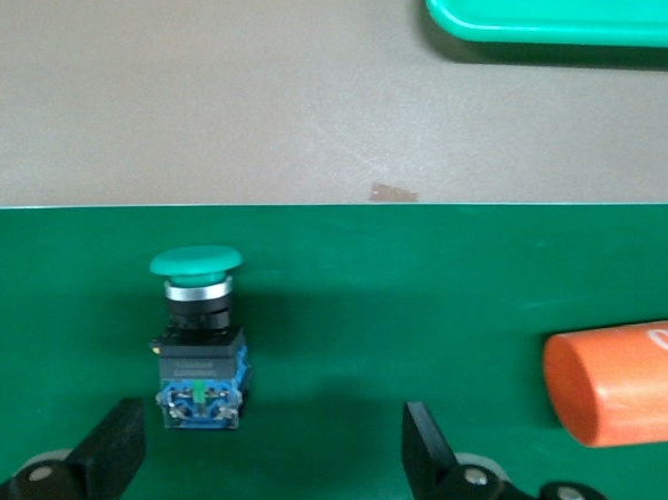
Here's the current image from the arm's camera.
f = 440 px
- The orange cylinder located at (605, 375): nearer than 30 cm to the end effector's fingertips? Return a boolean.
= true
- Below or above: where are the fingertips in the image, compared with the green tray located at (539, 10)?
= below
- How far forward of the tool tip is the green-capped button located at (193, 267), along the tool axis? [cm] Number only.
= 2.7
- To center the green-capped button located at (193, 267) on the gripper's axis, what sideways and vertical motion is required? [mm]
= 36 to the left / 51 up
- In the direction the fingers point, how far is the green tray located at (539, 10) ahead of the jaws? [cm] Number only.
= 11.5
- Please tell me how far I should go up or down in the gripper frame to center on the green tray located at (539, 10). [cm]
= 19.0 up
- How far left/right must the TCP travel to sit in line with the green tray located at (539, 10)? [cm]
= 14.9 to the right
